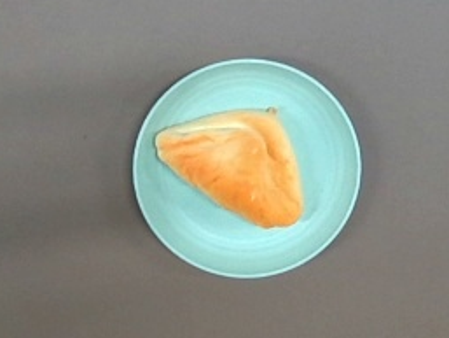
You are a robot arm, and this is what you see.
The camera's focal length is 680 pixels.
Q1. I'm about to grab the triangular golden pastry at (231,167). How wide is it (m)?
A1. Looks like 0.096 m.

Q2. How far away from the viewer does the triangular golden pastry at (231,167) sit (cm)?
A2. Depth: 56.9 cm.

